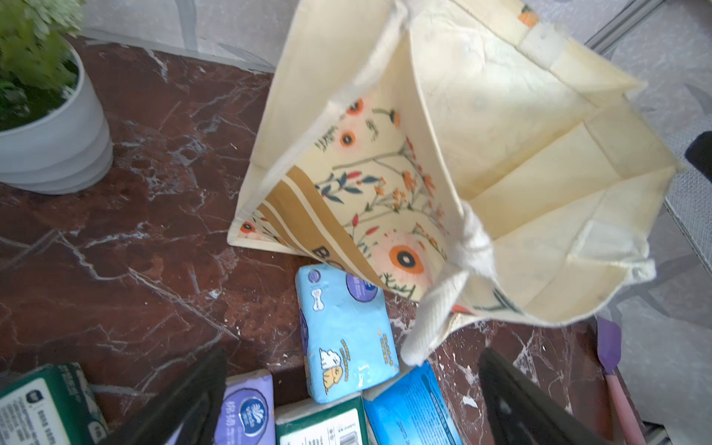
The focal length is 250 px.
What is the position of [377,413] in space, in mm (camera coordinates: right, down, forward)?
(24, 185, 257)

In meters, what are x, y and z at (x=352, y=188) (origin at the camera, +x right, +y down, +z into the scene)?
(-0.001, -0.022, 0.179)

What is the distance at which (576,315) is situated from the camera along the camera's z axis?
0.435 feet

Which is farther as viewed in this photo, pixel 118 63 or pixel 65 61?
pixel 118 63

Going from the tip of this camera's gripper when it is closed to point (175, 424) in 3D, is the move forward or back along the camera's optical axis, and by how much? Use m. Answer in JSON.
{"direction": "back", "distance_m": 0.026}

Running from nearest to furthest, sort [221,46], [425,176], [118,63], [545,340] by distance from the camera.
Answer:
[425,176]
[118,63]
[221,46]
[545,340]

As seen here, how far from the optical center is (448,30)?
0.828 ft

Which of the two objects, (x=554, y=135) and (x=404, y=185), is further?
(x=554, y=135)

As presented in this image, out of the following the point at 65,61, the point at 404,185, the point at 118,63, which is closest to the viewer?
the point at 404,185

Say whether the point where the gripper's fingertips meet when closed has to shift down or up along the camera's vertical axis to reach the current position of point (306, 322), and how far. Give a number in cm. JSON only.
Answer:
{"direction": "down", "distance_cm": 5.5}

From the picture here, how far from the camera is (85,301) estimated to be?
254mm

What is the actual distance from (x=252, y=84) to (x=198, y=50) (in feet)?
0.37

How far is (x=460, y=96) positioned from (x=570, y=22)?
0.47m

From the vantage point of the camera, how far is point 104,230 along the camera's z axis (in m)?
0.28

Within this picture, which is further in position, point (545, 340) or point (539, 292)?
point (545, 340)

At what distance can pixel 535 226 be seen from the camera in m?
0.22

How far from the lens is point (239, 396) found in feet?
0.73

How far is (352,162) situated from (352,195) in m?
0.03

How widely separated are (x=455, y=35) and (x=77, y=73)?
0.37m

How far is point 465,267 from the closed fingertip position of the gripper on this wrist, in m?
0.06

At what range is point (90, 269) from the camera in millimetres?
264

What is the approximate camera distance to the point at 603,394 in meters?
0.47

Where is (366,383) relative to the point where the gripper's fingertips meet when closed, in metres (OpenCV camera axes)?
(0.013, 0.114, 0.175)

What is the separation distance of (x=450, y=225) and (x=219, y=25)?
1.623 ft

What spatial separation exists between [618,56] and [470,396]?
72.7cm

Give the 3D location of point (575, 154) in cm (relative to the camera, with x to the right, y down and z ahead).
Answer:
(20.7, -5.9, 23.3)

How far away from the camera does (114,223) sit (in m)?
0.29
